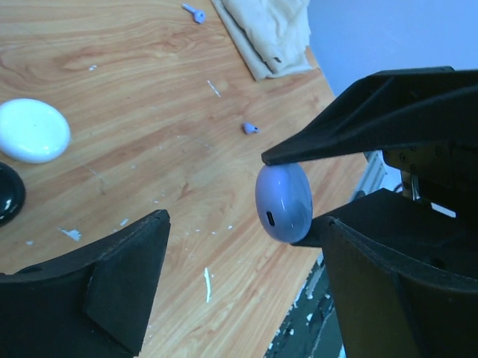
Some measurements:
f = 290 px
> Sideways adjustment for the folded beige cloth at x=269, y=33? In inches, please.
1.3 in to the right.
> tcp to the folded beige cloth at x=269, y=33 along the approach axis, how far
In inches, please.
16.6 in.
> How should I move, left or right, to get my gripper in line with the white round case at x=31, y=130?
Left.
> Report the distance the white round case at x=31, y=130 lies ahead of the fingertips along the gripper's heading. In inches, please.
3.0 in.
